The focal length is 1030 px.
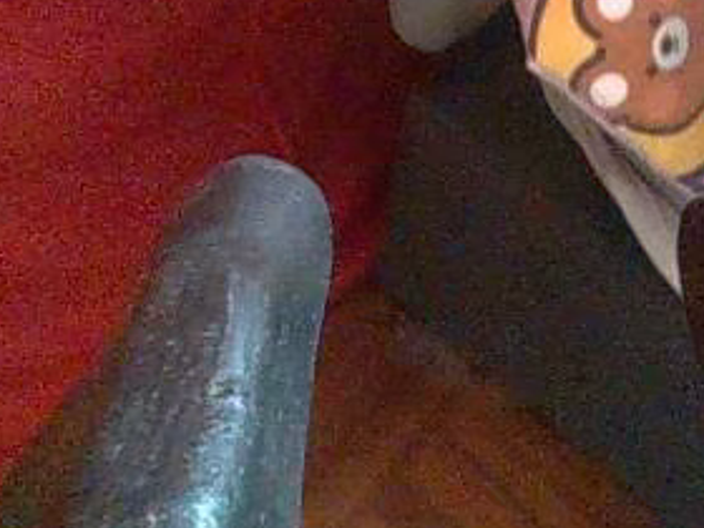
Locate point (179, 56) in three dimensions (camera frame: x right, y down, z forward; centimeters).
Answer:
(-7.4, -9.0, 43.7)

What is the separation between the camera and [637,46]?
246 mm

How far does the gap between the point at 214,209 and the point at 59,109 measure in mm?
331

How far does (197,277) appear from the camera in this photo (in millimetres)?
76

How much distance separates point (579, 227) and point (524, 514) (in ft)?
0.796

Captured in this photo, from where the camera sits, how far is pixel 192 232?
8.6 cm

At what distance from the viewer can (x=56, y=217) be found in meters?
0.432

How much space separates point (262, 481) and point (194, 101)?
41.3cm

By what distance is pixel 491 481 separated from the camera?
600 mm

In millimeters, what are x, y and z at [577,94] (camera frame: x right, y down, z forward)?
(57, -43, 253)

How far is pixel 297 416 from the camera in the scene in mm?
77

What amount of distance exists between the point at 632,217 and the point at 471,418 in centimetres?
26.5

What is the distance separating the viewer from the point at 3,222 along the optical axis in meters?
0.416

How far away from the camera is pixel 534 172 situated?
42.2 centimetres

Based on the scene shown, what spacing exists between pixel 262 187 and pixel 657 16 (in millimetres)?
181

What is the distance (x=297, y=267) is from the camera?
0.280 feet

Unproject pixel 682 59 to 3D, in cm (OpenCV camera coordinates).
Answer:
(8.4, -5.2, 24.8)
